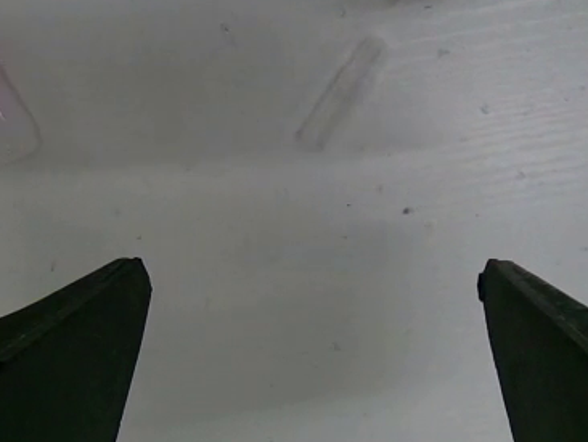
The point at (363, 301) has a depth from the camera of 20.5 centimetres.
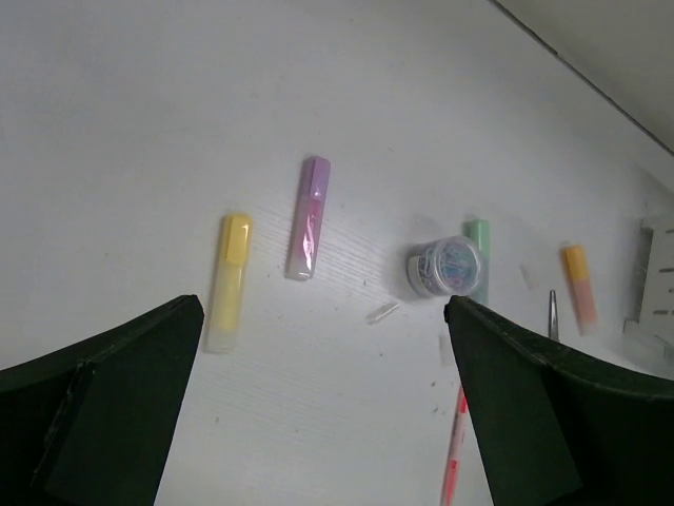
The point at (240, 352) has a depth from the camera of 35.3 centimetres.
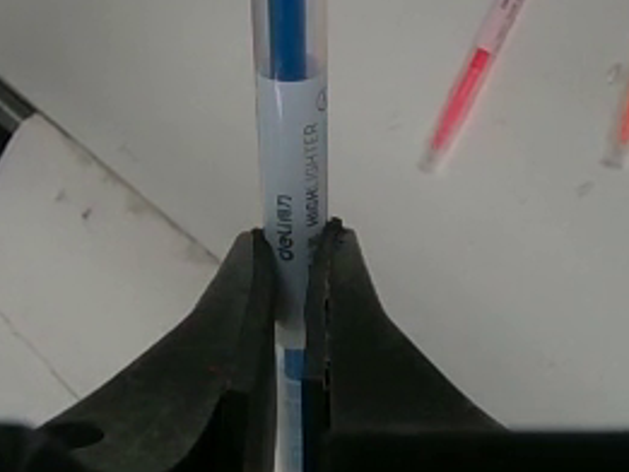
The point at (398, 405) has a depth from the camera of 8.2 centimetres.
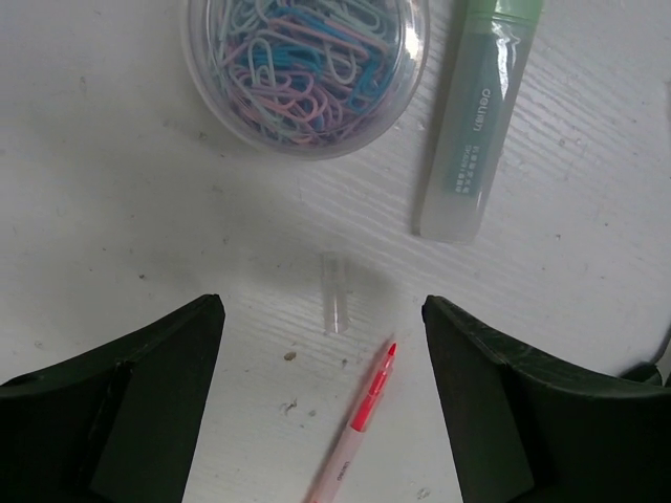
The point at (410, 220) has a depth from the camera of 16.5 centimetres.
